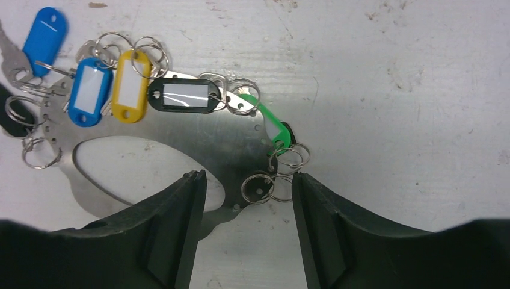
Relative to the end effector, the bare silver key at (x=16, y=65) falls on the left.
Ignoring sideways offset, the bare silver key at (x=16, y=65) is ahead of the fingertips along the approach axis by 3.0 inches.
